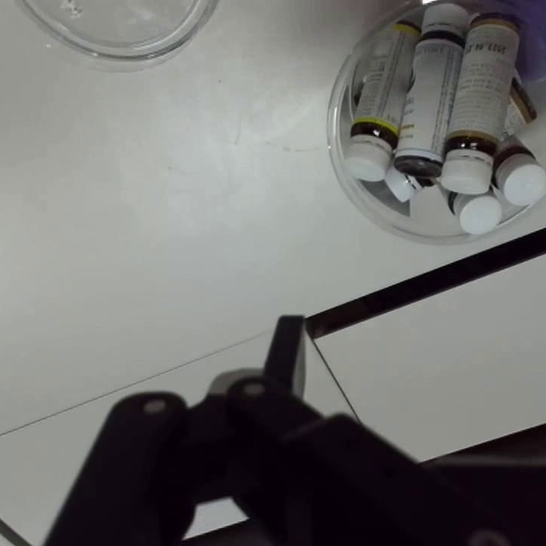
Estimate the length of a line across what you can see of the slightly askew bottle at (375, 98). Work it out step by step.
Real span ≈ 2.1 cm
Endpoints: (360, 95), (403, 104)
Span in the image = sqrt((403 - 360)^2 + (104 - 95)^2) = 44 px
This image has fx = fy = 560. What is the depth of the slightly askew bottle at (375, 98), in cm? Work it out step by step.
Depth = focal length * real span / span in the image = 560 * 2.1 / 44 = 26.7 cm
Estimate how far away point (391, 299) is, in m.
0.402
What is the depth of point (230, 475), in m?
0.116
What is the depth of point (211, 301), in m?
0.393
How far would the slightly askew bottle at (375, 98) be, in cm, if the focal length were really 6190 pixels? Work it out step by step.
Depth = focal length * real span / span in the image = 6190 * 2.1 / 44 = 295.4 cm
